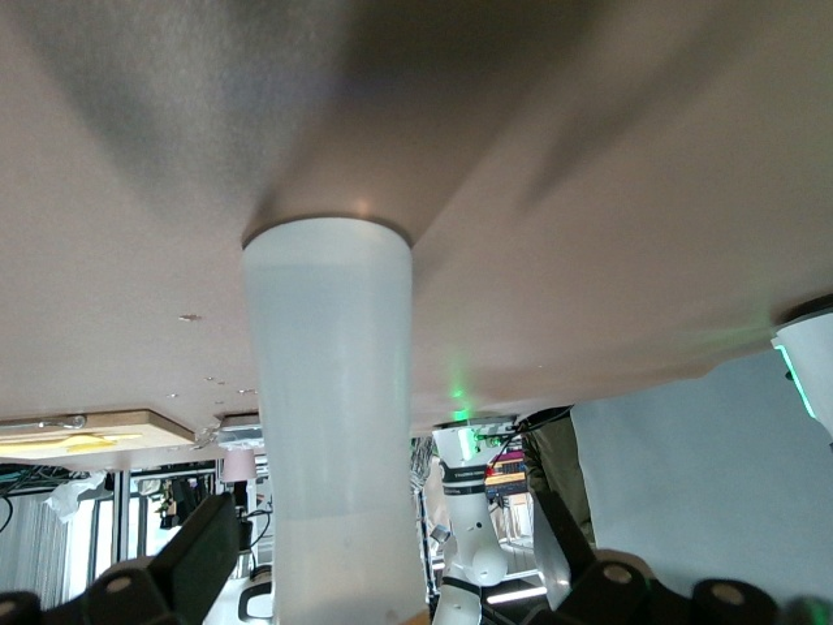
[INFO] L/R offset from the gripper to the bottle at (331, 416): 1.9 cm left.
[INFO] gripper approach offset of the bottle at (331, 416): 0.8 cm.
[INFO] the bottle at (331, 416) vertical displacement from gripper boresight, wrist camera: 2.5 cm up.
